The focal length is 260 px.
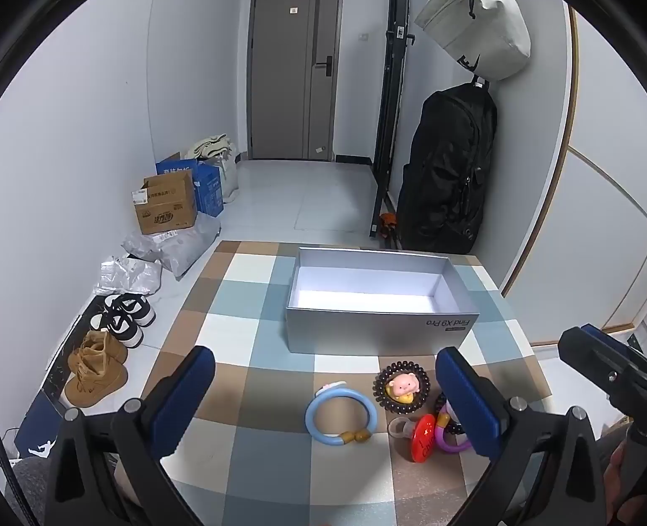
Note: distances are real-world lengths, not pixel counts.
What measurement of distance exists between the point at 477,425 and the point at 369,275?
24.3cm

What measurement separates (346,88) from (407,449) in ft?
8.34

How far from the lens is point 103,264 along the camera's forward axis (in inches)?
28.77

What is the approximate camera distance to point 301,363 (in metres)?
0.23

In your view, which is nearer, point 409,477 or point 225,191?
point 409,477

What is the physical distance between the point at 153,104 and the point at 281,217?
3.190 ft

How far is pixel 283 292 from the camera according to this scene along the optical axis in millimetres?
314

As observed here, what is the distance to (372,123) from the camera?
7.160ft

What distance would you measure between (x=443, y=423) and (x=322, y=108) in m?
2.51

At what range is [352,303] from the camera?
0.30 m

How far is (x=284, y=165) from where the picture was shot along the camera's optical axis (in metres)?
2.26

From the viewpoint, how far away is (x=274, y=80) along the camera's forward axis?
6.363 feet

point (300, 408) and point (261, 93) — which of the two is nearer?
point (300, 408)

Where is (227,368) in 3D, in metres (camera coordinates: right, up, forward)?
(-0.092, -0.100, 0.220)

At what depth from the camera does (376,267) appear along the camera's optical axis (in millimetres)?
296

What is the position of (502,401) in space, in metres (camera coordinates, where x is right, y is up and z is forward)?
(0.059, -0.044, 0.060)

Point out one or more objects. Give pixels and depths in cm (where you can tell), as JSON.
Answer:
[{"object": "checked table", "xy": [249, 327], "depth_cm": 26.4}, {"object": "purple ring", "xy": [448, 441]}, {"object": "empty grey box", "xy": [381, 332], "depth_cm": 22.1}, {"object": "black backpack", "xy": [448, 175], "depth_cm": 46.9}, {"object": "red badge", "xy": [423, 438], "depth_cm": 14.6}, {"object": "pink pig charm", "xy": [402, 386], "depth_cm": 19.5}]

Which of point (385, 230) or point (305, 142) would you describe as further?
point (305, 142)
